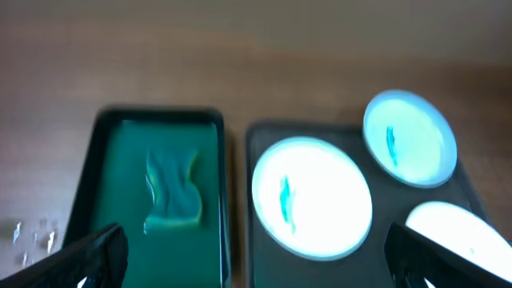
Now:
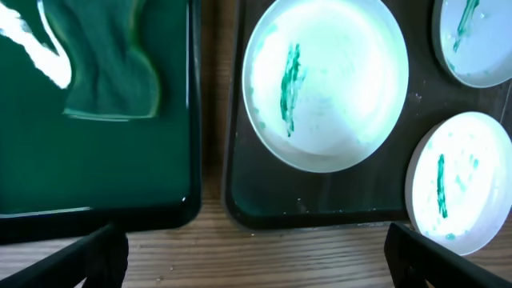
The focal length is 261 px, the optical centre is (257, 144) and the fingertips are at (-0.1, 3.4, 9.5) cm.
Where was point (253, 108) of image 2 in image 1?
[263, 216]
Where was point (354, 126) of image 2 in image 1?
[336, 221]
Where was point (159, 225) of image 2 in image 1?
out of view
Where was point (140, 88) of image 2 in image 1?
[192, 201]
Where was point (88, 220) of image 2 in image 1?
out of view
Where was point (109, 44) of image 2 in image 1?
[177, 181]
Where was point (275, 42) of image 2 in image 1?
[270, 175]
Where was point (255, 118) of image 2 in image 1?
[266, 223]
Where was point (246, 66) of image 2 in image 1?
[254, 188]
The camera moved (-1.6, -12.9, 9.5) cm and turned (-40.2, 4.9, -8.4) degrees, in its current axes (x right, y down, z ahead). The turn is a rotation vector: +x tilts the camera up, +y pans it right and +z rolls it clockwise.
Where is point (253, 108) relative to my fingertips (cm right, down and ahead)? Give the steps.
In image 1: (263, 216)
Lens distortion: small
Corrected for the turn = (263, 216) rotated by (40.2, -4.9, 8.4) degrees = (243, 22)
Shift in y = 22 - 108 = -86 px
Pixels from centre = 22 - 144 = -122 px
Depth = (focal length * move down - pixels from centre * move ahead) / shift = (261 * (-12.9) - (-122) * 9.5) / (-86) = (-3366.9 - (-1159)) / (-86) = -2207.9 / (-86) = 25.7 cm
Right of the camera = (x - centre x) * depth / focal length = (253 - 257) * 25.7 / 261 = -0.4 cm
Down from the camera = (y - centre y) * depth / focal length = (108 - 144) * 25.7 / 261 = -3.5 cm
Offset = (right, down, depth) - fingertips = (-0.4, -3.5, 25.7) - (-0.1, 3.4, 9.5) = (-0.3, -6.9, 16.2) cm
Between the fingers? no
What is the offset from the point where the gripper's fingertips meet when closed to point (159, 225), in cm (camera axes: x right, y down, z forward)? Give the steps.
In image 1: out of view, so can't triangulate
Depth: about 22.8 cm
Right of the camera = (x - centre x) * depth / focal length = (159 - 257) * 22.8 / 261 = -8.6 cm
Down from the camera = (y - centre y) * depth / focal length = (225 - 144) * 22.8 / 261 = 7.1 cm
Offset = (right, down, depth) - fingertips = (-8.6, 7.1, 22.8) - (-0.1, 3.4, 9.5) = (-8.5, 3.7, 13.3) cm
Between the fingers? no
